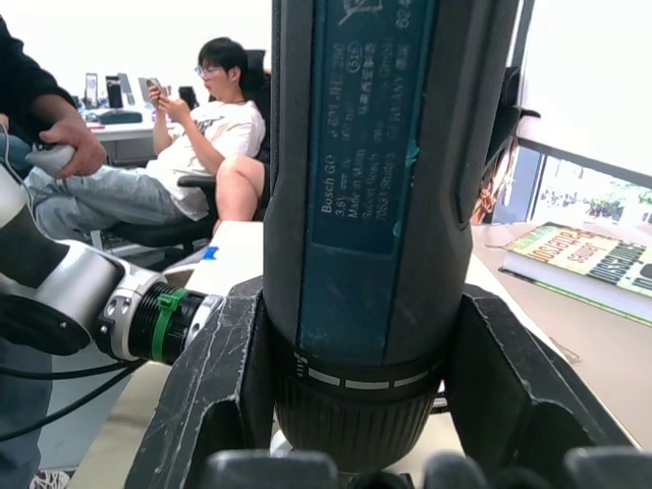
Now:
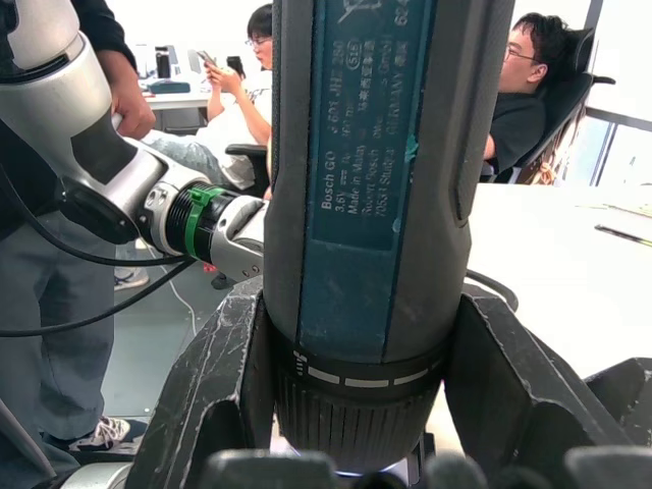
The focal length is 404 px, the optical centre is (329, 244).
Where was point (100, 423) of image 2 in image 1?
[35, 478]
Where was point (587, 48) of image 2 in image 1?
[514, 84]
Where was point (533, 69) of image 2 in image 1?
hidden
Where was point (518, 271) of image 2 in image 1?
hidden
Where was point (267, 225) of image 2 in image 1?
on the gripper
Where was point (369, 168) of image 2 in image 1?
moved
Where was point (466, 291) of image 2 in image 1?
on the gripper
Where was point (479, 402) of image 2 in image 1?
on the gripper
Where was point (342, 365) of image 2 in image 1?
on the gripper
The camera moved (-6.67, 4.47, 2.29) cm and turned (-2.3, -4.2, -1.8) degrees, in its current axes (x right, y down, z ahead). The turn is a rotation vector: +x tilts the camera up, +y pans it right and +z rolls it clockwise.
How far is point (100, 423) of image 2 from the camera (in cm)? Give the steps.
In image 1: (35, 478)
Lens distortion: small
Corrected for the turn = (35, 478) rotated by (2.3, 4.2, 1.8) degrees = (77, 438)
Disparity in x = 77 - 100 = -23 px
Pixels from centre = 77 - 329 = -252 px
Depth = (focal length · move right - pixels from centre · move ahead) / disparity = (404 · (-6.67) - (-252) · 2.29) / (-23) = (-2694.68 - (-577.08)) / (-23) = -2117.6 / (-23) = 92.1 cm
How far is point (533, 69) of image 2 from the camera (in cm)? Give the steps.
In image 1: hidden, so can't triangulate
Depth by eye ≈ 118.3 cm
